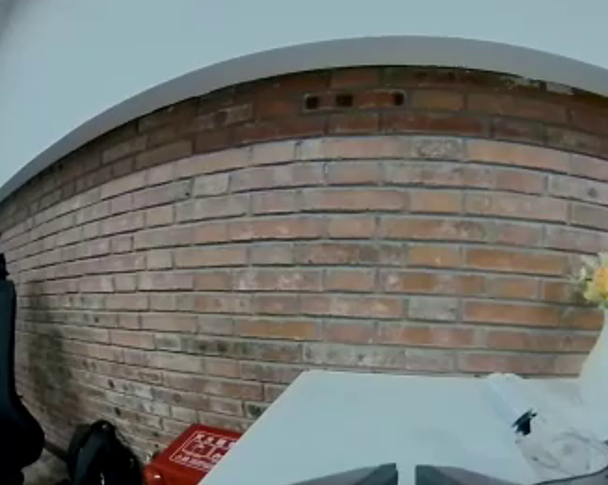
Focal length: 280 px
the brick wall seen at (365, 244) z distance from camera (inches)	24.1
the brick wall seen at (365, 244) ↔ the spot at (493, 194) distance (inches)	11.8
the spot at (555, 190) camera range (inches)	18.3
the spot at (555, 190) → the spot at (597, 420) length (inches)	19.4
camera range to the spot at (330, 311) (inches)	25.0
